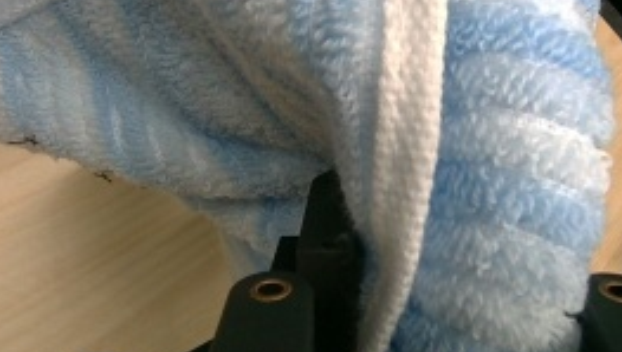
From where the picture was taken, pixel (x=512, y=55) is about 7 cm away.
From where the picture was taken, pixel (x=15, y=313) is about 20 cm away.
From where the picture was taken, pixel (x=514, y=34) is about 7 cm away.
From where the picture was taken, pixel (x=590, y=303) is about 7 cm away.
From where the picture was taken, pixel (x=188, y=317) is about 21 cm away.
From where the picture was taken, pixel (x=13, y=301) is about 20 cm away.
